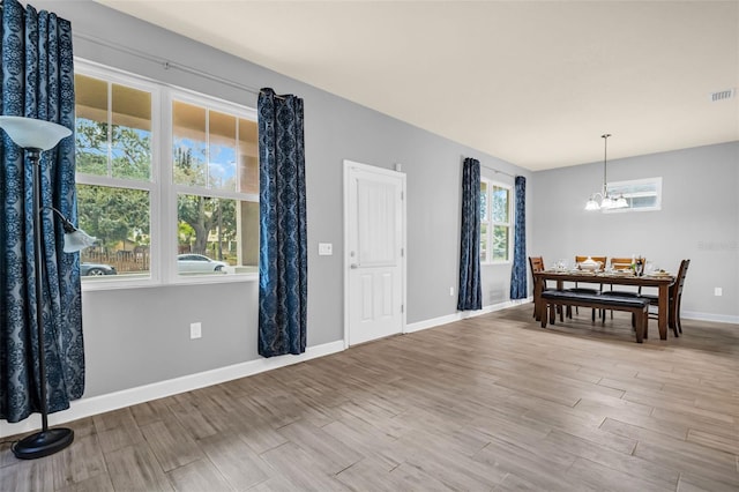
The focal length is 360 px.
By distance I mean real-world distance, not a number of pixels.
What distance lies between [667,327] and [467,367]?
10.8ft

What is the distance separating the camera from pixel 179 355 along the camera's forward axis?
2703 mm

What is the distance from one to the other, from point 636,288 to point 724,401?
4369 millimetres

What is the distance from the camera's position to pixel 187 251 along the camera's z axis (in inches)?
110

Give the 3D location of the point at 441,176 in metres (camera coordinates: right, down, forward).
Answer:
(1.04, -1.01, 5.14)

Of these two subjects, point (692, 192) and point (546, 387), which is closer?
point (546, 387)

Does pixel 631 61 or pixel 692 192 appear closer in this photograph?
pixel 631 61

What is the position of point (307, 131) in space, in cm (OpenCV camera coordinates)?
(-61, -113, 350)

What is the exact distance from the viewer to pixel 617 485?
64.6 inches

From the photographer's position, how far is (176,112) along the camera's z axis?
9.09 feet

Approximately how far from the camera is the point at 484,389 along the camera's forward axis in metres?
2.76

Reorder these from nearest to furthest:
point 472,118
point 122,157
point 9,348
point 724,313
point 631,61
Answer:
point 9,348 < point 122,157 < point 631,61 < point 472,118 < point 724,313

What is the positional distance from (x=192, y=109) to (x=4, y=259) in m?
1.59

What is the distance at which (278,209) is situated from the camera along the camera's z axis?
3.14 meters

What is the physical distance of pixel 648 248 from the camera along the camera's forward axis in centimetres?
602

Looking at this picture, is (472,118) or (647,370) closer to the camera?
(647,370)

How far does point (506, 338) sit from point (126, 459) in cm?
379

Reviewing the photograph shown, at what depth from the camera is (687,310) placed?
223 inches

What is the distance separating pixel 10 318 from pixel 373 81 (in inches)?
126

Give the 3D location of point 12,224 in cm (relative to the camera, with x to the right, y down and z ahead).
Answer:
(-200, -12, 200)

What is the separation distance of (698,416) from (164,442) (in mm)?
3297

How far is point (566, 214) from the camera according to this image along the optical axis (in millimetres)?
6949

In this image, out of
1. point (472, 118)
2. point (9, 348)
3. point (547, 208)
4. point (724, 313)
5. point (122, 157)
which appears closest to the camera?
point (9, 348)
